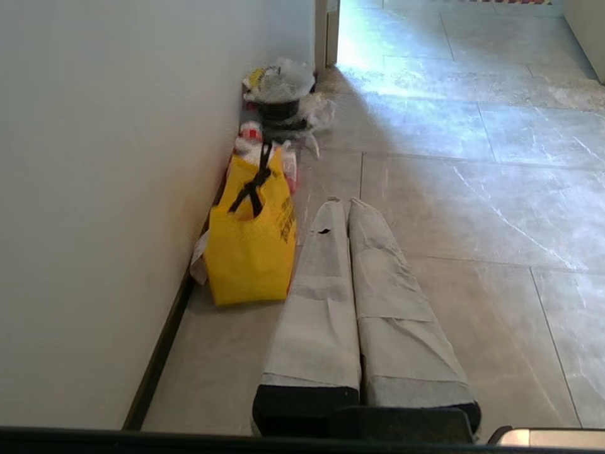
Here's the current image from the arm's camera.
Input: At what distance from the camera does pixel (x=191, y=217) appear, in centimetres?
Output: 89.8 centimetres
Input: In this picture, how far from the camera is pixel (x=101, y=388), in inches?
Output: 23.7 inches
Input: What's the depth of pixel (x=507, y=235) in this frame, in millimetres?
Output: 1024 millimetres
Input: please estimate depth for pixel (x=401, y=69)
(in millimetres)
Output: 1685 millimetres
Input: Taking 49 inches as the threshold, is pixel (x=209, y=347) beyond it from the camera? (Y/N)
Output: N
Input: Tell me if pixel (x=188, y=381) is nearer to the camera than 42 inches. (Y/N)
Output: Y
